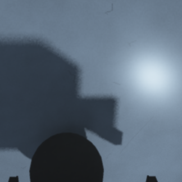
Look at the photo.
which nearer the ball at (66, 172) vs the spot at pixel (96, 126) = ball at (66, 172)
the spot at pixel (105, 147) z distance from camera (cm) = 16.4
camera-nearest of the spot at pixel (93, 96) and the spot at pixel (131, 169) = spot at pixel (93, 96)
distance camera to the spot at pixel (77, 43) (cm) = 13.0
